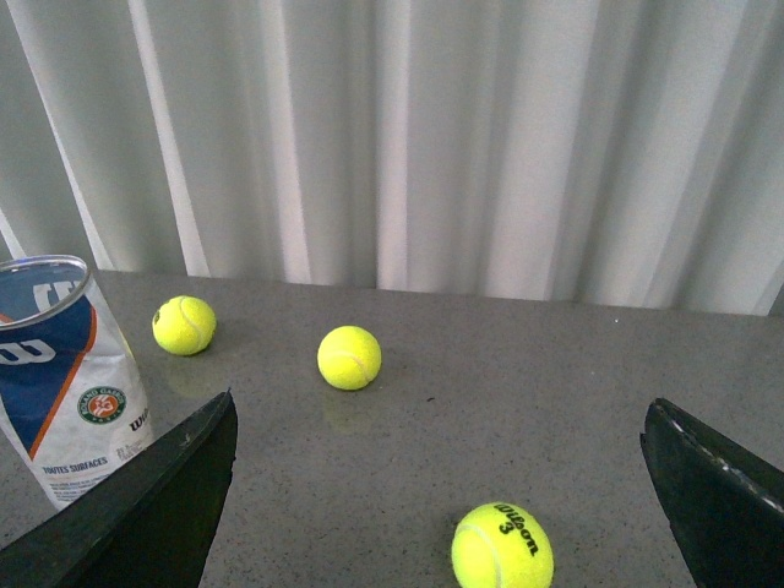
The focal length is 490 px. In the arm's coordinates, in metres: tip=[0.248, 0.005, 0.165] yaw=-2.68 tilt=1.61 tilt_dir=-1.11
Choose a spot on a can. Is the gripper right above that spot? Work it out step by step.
Can: at (75, 410)
Going straight down, the gripper lands: below the picture
Error right in the picture ≈ -0.211 m
Error up in the picture ≈ 0.155 m
Picture right, in the arm's axes = (cos(yaw), sin(yaw)) = (cos(-2.68), sin(-2.68)) = (-0.895, -0.445)
Picture up, in the arm's axes = (-sin(yaw), cos(yaw)) = (0.445, -0.895)
Move = error right × picture right + error up × picture up = -0.211 × (-0.895, -0.445) + 0.155 × (0.445, -0.895) = (0.258, -0.045) m
New position = tip + move = (0.248, 0.005) + (0.258, -0.045) = (0.506, -0.040) m
Distance to move = √(0.258² + (-0.045)²) = 0.262 m
Lined up (within 0.02 m)? 0.262 ≥ 0.02, so no
